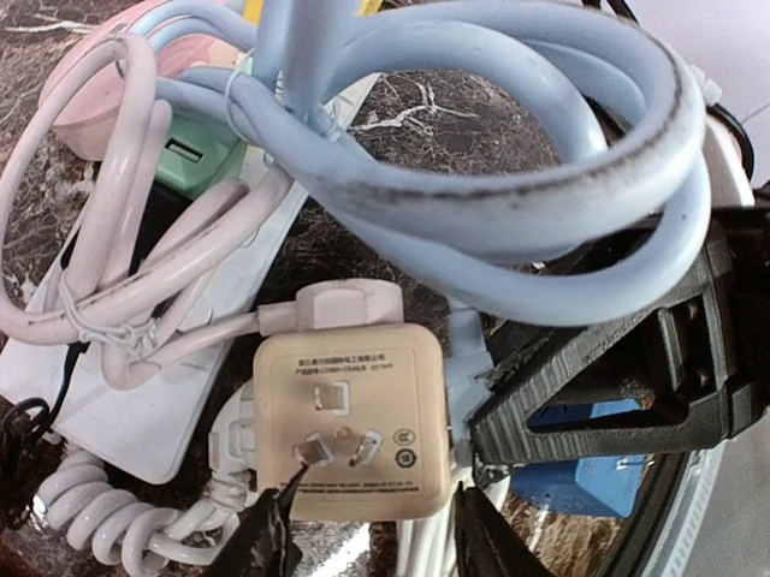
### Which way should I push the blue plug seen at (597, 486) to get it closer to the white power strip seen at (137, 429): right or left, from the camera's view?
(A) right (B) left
B

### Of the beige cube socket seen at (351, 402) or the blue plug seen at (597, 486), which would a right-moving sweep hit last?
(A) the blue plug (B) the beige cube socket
A

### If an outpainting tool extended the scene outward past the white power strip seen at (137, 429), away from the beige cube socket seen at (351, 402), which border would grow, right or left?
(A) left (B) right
A

